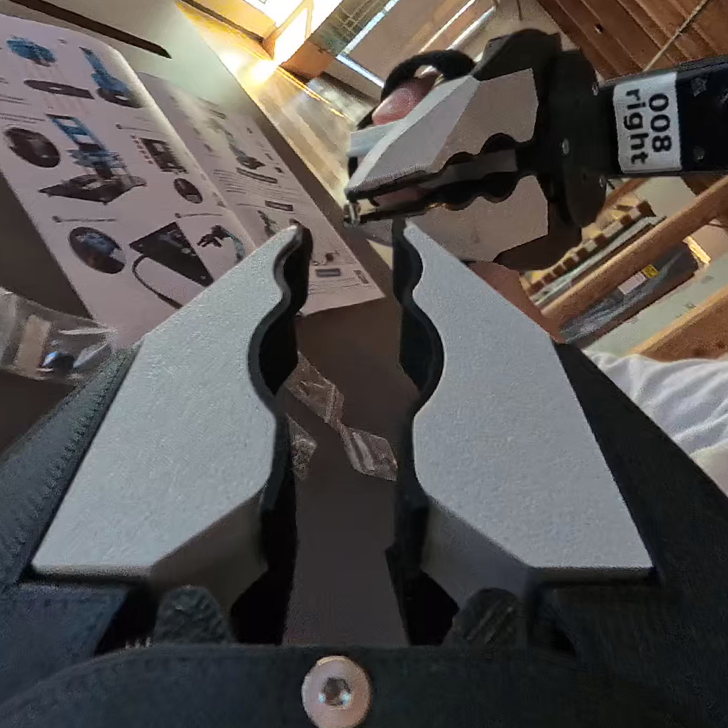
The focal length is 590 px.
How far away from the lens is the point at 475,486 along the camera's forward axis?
0.075 metres

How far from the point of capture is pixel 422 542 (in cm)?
7.7

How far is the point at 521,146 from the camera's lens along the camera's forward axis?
0.208m

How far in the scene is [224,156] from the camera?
1.849 ft

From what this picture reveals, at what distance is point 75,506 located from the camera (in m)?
0.073

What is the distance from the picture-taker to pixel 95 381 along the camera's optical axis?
89 mm

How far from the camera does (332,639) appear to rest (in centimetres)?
31.1

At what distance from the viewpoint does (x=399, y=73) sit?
217mm

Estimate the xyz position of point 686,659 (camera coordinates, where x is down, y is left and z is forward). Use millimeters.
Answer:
(27, -30, 61)

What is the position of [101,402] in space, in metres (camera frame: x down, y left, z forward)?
(0.005, 0.038, 0.086)

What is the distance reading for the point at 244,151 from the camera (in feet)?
2.015
